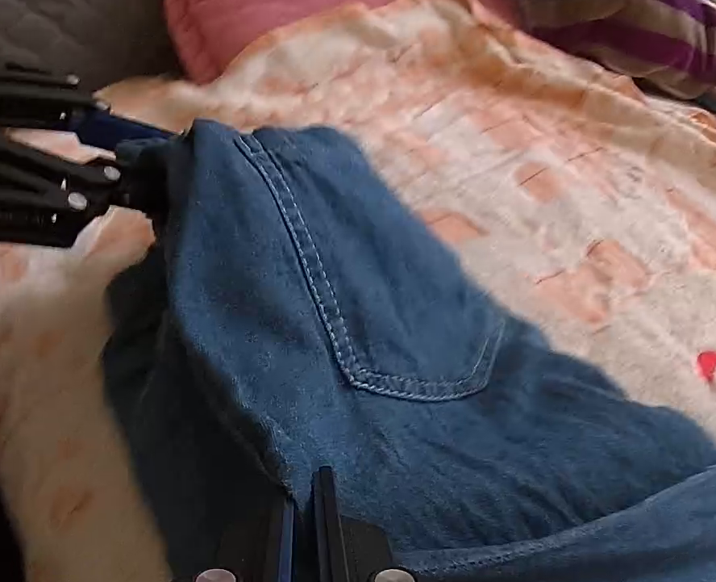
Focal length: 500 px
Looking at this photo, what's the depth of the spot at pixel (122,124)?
19.8 cm

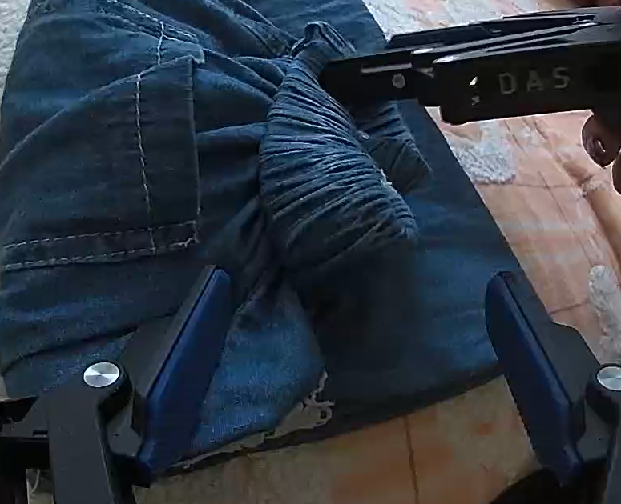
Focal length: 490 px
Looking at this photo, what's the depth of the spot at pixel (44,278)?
11.0 cm

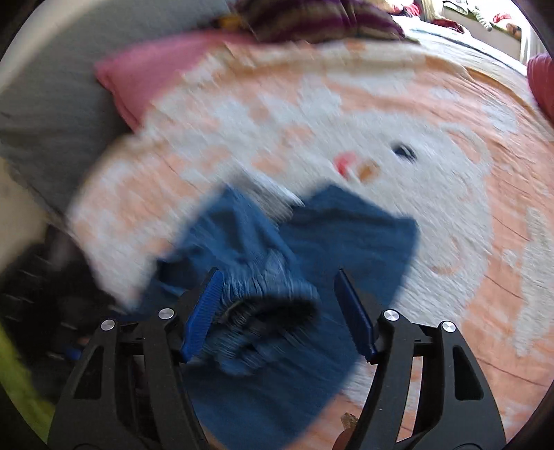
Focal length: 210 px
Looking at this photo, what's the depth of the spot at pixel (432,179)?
18.4 cm

